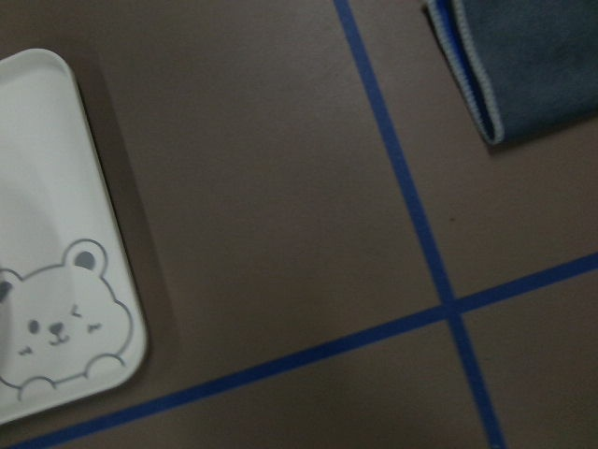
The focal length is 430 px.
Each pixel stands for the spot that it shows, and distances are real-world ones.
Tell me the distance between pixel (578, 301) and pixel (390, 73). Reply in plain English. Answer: Between pixel (578, 301) and pixel (390, 73), the distance is 0.199 metres.
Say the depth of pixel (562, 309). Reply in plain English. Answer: From the viewpoint of this photo, pixel (562, 309) is 0.282 metres away.
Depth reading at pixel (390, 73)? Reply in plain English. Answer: Along the camera's viewing axis, pixel (390, 73) is 0.307 metres out.
